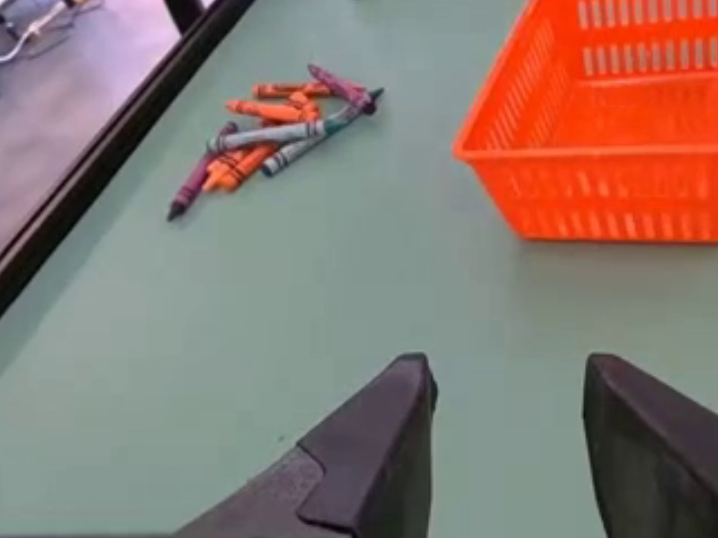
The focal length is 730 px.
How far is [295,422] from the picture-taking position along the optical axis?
29.4 centimetres

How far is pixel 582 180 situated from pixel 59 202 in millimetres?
354

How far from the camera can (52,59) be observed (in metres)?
3.398

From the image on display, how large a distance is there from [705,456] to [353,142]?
1.253 ft

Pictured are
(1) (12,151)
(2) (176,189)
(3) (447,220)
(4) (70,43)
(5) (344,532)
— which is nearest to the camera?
(5) (344,532)

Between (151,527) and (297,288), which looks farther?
(297,288)

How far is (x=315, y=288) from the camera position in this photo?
1.148 ft

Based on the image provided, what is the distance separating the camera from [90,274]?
17.19 inches

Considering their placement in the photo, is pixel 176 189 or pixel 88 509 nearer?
pixel 88 509

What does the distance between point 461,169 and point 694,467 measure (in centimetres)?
31.9

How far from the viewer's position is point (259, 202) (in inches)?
16.79

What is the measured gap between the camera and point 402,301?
1.051 feet

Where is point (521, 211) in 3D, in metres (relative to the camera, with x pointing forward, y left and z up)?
(0.300, -0.069, 0.024)

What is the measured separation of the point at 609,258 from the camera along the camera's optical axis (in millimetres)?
292

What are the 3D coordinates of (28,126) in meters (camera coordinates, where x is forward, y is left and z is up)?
(2.861, 1.228, 0.535)

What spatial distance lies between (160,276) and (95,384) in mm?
72

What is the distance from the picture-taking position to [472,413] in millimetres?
263

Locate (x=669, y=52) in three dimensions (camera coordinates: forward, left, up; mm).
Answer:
(354, -159, 111)

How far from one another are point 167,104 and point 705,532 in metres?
0.570

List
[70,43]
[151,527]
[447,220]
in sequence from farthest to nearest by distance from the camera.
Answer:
1. [70,43]
2. [447,220]
3. [151,527]

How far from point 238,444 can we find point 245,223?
15.3 cm

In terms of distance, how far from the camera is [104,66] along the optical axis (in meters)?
3.073

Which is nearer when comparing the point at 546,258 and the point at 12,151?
the point at 546,258
